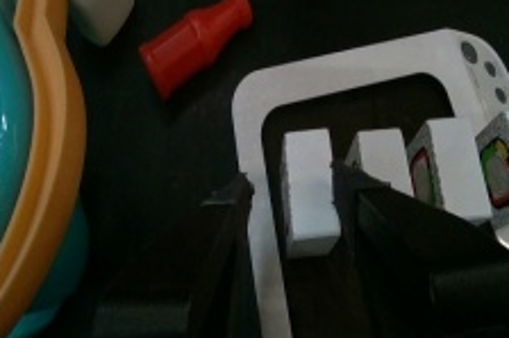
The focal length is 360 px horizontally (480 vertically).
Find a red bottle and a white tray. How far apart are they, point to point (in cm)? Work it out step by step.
Red bottle: pixel (198, 41), depth: about 22.2 cm
White tray: pixel (460, 82), depth: about 20.8 cm
Offset across the image: about 15.8 cm
Depth offset = 22.2 - 20.8 = 1.4 cm
Distance = sqrt(offset across the image^2 + depth offset^2) = sqrt(15.8^2 + 1.4^2) = 15.9 cm
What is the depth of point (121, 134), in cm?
22.9
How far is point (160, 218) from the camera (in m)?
0.213
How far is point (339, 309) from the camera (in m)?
0.173
